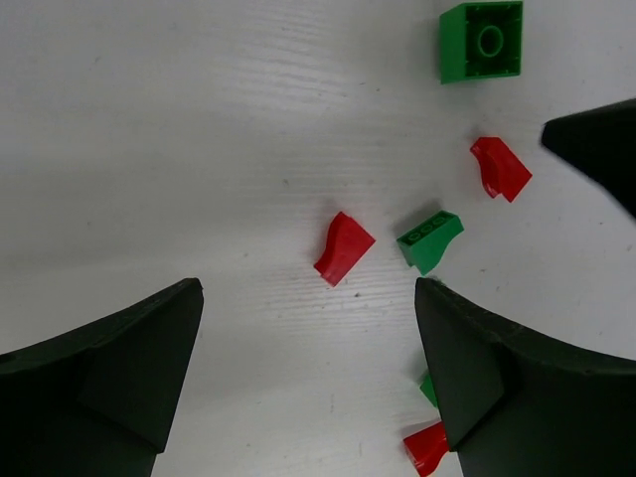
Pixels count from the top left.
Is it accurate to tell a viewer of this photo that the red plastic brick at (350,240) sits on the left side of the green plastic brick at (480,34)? Yes
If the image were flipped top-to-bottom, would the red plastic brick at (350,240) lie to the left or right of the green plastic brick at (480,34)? Left
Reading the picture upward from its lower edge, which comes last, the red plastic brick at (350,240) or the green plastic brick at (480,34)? The green plastic brick
